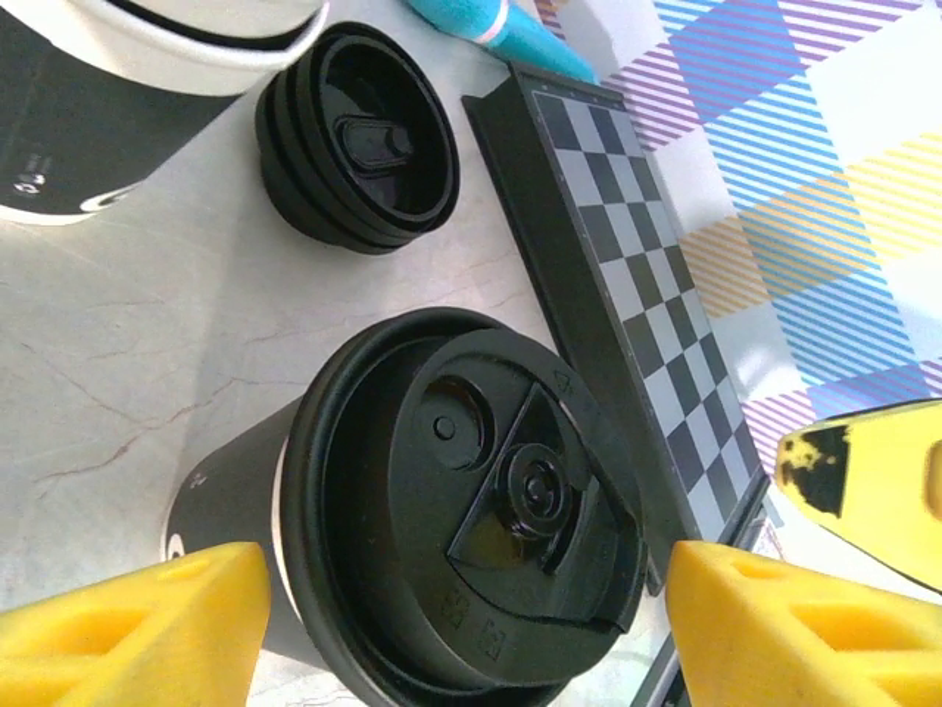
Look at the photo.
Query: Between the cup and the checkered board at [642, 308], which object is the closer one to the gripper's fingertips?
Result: cup
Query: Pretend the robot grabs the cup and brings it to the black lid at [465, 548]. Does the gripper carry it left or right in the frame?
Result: right
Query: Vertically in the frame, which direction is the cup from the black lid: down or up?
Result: up
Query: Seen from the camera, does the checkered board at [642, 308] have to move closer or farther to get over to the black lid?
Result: closer
